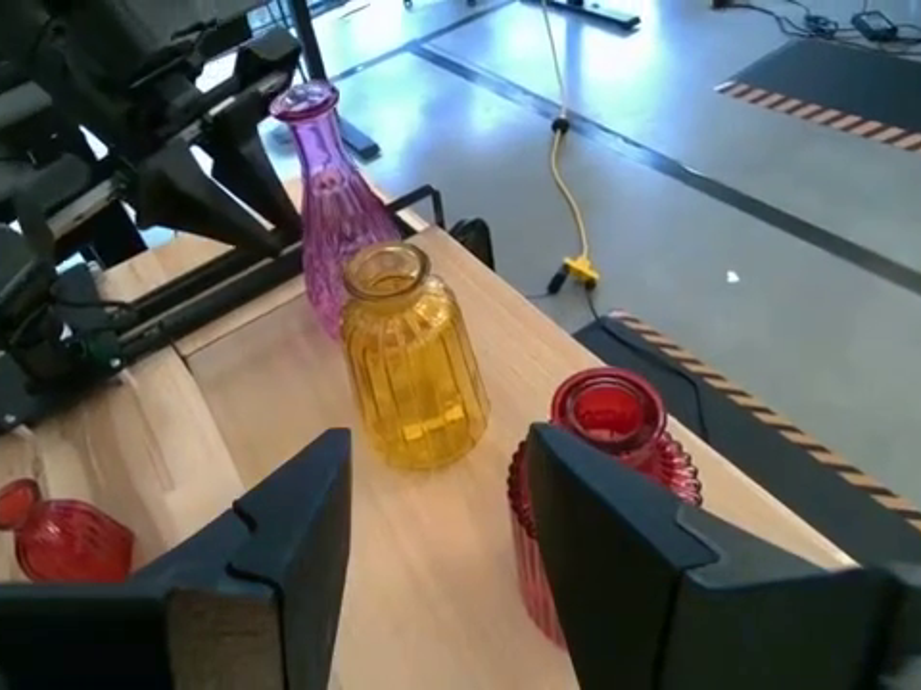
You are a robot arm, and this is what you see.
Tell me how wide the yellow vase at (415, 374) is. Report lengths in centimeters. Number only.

5.4

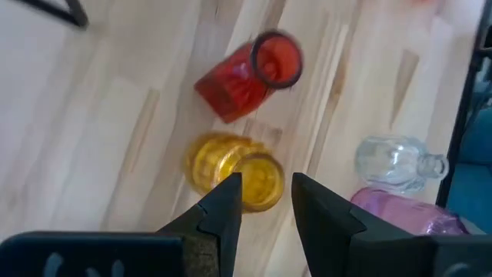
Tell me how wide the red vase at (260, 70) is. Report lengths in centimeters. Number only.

4.3

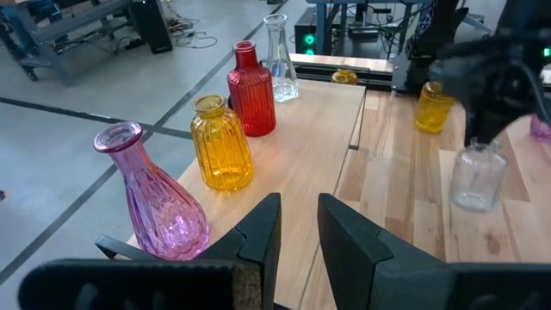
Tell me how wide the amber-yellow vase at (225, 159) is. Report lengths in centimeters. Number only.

5.5

